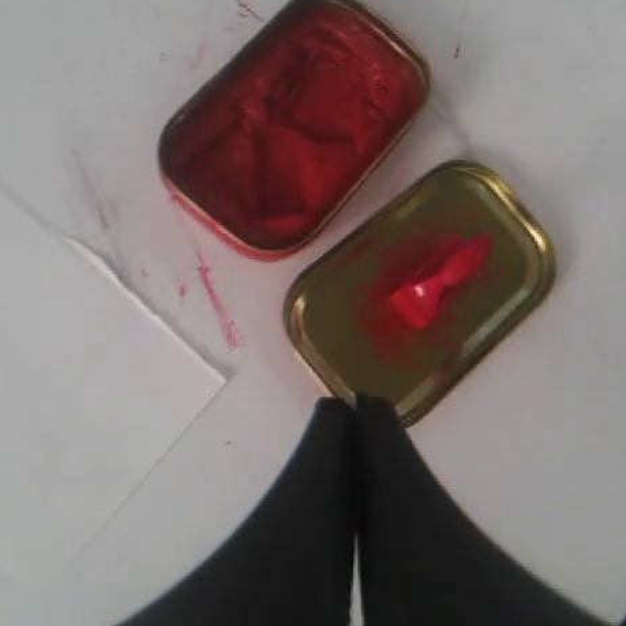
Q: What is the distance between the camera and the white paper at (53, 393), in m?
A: 0.276 m.
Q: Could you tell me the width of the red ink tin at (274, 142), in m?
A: 0.081 m.
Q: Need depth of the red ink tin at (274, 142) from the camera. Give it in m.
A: 0.316 m.
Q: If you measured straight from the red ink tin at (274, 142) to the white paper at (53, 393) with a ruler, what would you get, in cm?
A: 14.5 cm.
